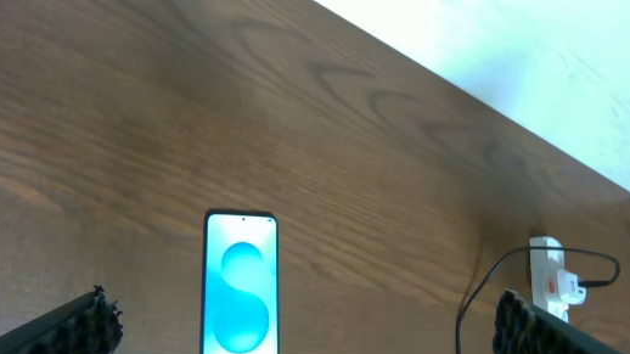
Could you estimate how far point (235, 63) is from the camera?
0.441 m

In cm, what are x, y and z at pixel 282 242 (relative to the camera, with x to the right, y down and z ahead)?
(-3.4, 6.9, 41.8)

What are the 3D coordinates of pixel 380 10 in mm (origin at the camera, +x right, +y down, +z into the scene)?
(87, -223, 529)

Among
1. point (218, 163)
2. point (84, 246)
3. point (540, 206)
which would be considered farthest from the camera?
point (540, 206)

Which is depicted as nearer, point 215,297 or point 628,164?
point 215,297

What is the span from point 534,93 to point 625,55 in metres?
0.125

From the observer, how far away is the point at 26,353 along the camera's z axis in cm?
6.6

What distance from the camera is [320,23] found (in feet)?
1.720

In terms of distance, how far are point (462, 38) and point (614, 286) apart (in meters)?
0.602

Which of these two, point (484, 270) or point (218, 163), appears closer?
point (218, 163)

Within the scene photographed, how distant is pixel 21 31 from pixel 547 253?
28.65 inches

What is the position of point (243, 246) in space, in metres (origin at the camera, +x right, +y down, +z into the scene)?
(-0.070, 0.068, 0.388)

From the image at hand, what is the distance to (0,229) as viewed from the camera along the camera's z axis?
11.64 inches

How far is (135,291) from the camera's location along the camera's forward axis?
13.15 inches

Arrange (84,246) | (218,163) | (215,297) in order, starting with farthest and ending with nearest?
(218,163) > (215,297) > (84,246)

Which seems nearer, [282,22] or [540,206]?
[282,22]

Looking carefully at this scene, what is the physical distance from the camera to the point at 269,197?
0.422 m

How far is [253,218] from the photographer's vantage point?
0.400m

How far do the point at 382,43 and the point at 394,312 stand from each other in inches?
14.71

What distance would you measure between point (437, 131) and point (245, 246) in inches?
13.98

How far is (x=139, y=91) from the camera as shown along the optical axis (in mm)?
377

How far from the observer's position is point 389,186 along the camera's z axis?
51.8cm

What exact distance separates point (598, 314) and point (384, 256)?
0.512 meters
